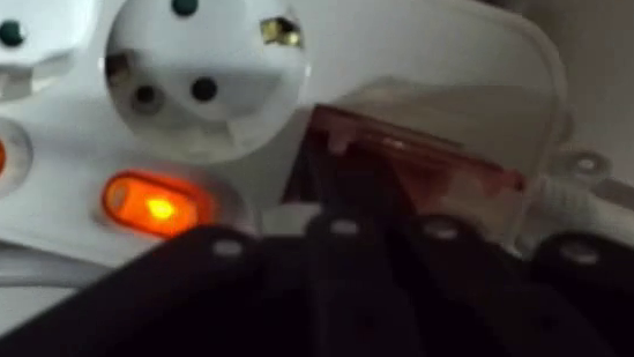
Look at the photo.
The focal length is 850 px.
Q: Find a red switch and give the pixel.
A: (461, 175)
Q: Find the white power strip and give the pixel.
A: (432, 32)
